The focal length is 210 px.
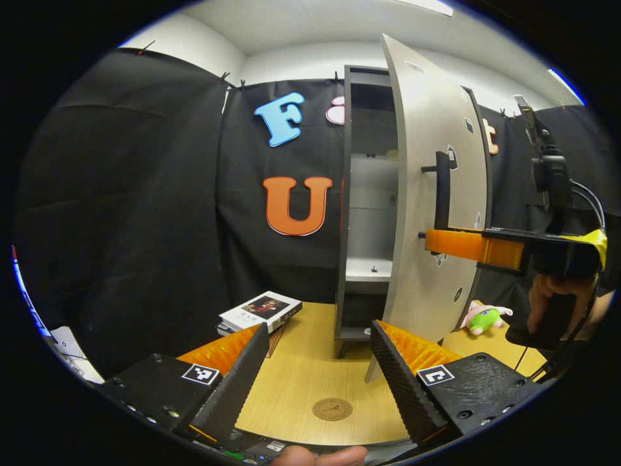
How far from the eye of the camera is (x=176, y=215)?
26.10 inches

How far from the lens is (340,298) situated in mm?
463

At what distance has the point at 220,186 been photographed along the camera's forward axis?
0.91 metres

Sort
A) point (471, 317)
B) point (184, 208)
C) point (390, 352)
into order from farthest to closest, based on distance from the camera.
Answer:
1. point (184, 208)
2. point (471, 317)
3. point (390, 352)

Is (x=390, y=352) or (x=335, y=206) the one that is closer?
(x=390, y=352)

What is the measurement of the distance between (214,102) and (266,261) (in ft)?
2.98

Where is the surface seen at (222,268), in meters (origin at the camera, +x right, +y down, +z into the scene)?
(-0.427, 0.190, 0.921)

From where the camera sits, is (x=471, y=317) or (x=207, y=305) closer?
(x=471, y=317)

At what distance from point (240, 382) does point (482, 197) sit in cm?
54.0

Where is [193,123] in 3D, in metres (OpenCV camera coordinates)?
(-0.495, -0.512, 0.643)

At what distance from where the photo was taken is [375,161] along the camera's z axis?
2.167 ft

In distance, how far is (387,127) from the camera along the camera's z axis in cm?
63.5

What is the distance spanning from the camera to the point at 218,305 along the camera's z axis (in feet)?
2.90

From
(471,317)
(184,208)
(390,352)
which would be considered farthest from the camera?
(184,208)

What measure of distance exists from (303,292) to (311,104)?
105.6cm

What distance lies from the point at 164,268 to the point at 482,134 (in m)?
1.10

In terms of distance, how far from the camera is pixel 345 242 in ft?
1.43

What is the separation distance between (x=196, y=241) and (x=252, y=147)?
1.787 feet

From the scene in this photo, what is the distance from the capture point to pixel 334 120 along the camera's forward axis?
0.85 m

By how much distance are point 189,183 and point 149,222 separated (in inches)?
9.73

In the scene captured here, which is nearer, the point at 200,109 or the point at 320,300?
the point at 200,109

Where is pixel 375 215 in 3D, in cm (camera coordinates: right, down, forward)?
(22.3, -7.0, 68.4)

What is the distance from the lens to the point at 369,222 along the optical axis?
68.9 cm
